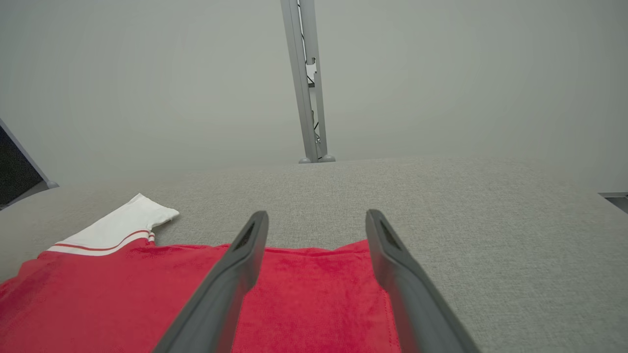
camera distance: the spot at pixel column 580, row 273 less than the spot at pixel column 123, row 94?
yes
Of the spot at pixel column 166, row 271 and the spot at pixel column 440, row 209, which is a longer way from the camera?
the spot at pixel column 440, row 209
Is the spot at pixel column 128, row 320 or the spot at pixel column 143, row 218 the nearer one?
the spot at pixel column 128, row 320
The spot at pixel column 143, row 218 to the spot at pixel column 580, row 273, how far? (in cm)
47.6 cm
